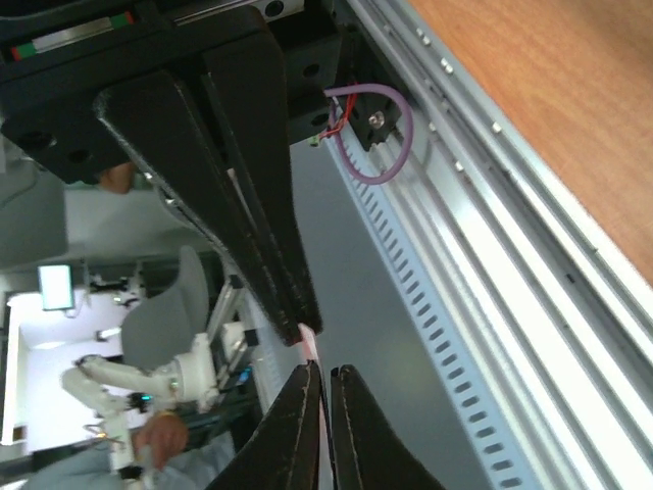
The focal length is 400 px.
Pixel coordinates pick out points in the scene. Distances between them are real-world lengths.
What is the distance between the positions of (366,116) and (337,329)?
0.778 feet

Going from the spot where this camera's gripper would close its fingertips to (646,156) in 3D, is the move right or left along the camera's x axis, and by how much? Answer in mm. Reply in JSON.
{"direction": "right", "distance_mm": 158}

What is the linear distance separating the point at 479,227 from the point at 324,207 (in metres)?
0.221

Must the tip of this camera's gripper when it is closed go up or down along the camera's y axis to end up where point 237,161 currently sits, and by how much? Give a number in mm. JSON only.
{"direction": "up", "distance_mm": 54}

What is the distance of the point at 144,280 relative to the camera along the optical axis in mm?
3439

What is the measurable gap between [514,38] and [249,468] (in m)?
0.286

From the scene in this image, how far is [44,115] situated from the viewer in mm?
96

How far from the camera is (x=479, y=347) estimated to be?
289mm

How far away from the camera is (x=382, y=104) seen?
0.354 m

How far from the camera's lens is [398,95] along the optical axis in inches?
13.09

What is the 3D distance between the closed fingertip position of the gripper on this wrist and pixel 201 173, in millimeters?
60

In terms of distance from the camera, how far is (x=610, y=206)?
0.690ft

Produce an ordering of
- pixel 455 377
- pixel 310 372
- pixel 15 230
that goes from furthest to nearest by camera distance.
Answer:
1. pixel 15 230
2. pixel 455 377
3. pixel 310 372

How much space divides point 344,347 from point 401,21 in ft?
1.085

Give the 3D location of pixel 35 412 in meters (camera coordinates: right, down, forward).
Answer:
(-2.040, 1.207, 2.807)

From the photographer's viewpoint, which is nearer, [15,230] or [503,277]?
[503,277]

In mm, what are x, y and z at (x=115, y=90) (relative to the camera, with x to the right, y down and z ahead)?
(-49, -36, 94)

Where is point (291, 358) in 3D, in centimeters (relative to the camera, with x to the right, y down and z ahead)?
(-4.8, 17.5, 60.3)

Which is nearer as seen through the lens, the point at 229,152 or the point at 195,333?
the point at 229,152

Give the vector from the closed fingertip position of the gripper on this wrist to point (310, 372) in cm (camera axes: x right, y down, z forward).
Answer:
(-0.3, -0.6, -0.8)

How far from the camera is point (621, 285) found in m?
0.210

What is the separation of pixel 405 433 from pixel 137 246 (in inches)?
132.15

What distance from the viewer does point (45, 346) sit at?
10.516 feet

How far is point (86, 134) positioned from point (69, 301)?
3.734 meters

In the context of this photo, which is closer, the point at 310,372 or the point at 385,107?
the point at 310,372

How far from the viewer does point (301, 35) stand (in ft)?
0.415

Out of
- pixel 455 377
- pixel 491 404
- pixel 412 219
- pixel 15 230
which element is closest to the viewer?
pixel 491 404
